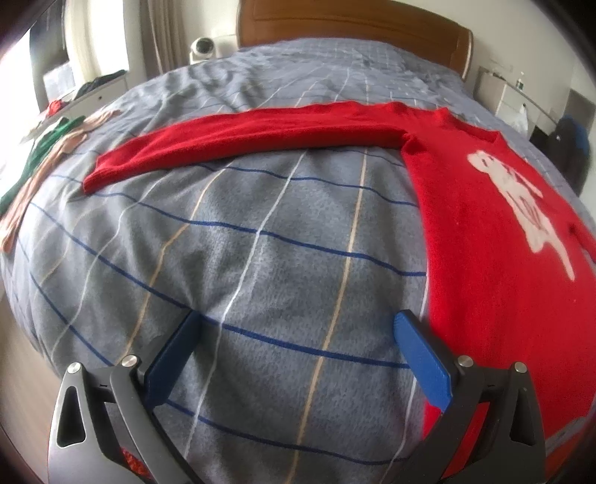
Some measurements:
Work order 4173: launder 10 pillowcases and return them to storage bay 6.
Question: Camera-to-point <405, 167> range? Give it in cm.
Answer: 16.5

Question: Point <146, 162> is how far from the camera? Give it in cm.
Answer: 15.3

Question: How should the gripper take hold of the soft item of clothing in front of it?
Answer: Gently pinch a fold of fabric.

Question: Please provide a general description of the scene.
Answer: The view shows a bedroom in which a bed with a wooden headboard is covered by a grey spread marked with blue, white and yellowish lines. A red long-sleeved garment bearing a pale figure lies on the bed, and green and peach fabrics rest along its left side. Two gripper fingers with blue pads are visible in the foreground.

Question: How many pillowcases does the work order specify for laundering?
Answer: The work order specifies 10 pillowcases.

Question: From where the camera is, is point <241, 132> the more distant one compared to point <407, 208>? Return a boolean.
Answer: true

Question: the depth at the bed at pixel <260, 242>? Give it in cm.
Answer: 11.6

